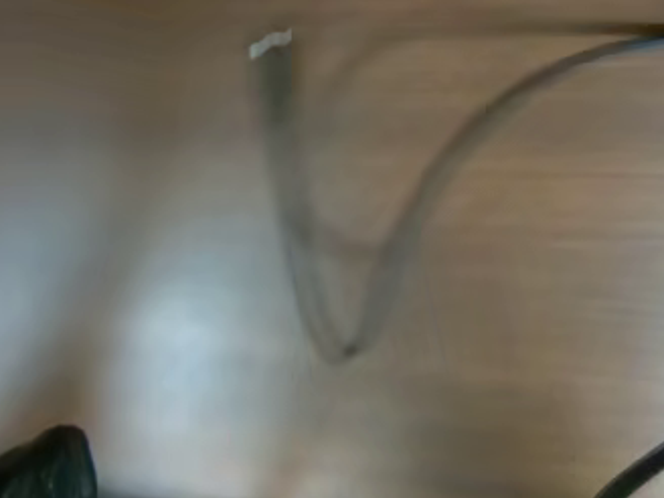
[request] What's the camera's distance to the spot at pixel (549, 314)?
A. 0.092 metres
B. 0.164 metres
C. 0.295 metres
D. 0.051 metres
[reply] C
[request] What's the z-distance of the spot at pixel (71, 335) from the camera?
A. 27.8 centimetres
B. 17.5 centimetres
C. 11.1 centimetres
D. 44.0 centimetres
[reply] D
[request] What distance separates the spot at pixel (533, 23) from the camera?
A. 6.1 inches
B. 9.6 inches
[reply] B
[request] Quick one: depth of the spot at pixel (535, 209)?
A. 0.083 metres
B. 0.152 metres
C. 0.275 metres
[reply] C
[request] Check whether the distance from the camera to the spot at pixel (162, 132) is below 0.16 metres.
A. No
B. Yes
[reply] A
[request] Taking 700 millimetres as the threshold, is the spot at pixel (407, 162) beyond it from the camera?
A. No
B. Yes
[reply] A
